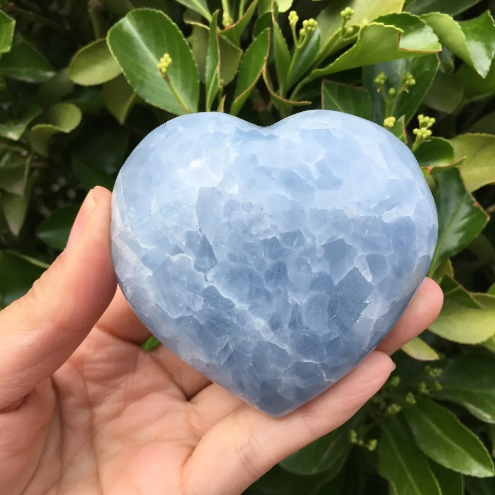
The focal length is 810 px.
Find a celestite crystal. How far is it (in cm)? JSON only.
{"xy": [272, 246], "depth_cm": 23.6}
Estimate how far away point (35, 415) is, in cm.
26.4
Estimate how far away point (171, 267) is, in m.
0.239
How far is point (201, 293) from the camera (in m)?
0.239
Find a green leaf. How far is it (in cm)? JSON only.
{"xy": [389, 41], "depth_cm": 25.0}
